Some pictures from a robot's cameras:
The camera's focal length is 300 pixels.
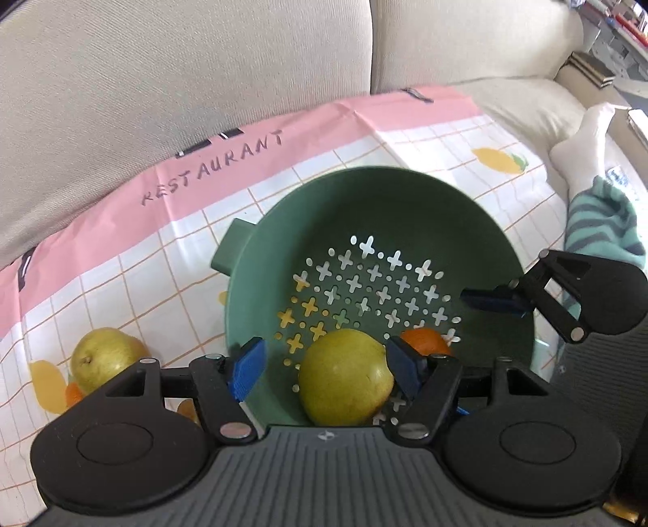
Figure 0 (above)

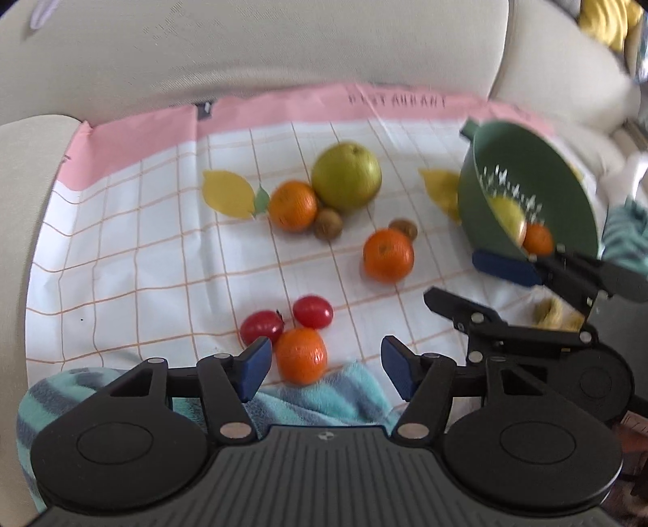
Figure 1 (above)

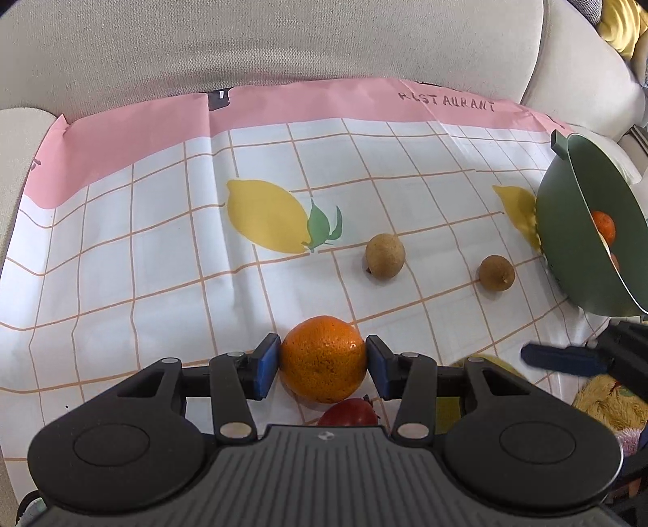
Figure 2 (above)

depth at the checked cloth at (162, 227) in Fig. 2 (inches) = 7.1
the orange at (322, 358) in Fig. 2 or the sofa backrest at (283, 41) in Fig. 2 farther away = sofa backrest
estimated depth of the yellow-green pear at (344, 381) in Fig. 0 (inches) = 6.7
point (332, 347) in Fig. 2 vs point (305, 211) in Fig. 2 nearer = point (332, 347) in Fig. 2
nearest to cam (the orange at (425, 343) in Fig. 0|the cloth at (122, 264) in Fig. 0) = orange
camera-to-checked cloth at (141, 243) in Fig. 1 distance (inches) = 9.9
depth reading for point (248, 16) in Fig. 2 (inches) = 8.7
